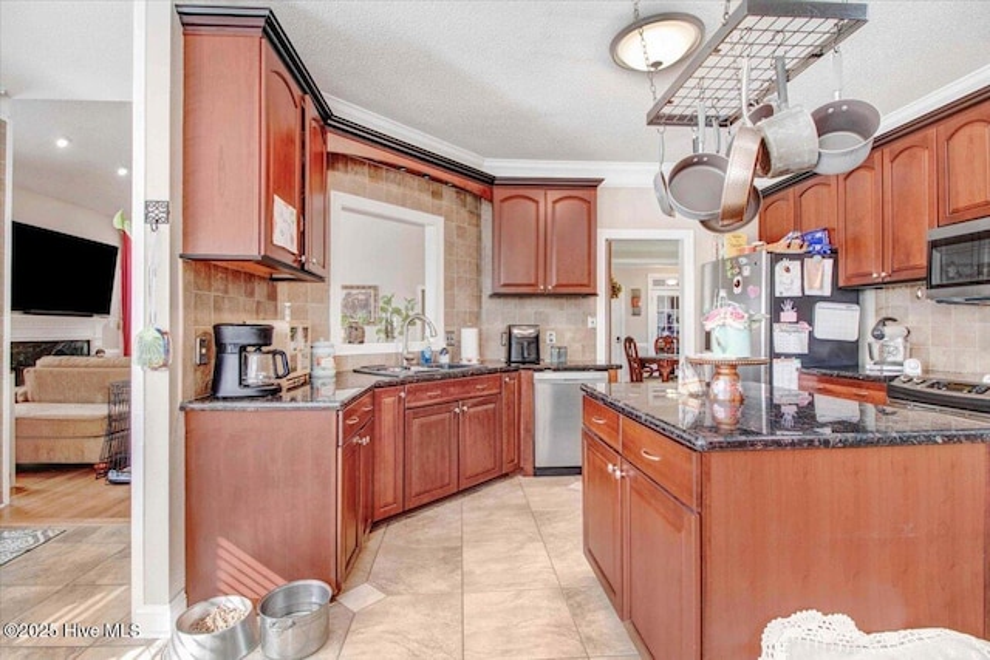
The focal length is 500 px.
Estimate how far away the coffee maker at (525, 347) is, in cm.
409.8
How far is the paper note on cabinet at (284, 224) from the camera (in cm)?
222.7
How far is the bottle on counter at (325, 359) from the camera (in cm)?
261.3
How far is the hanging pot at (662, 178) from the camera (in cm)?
209.8
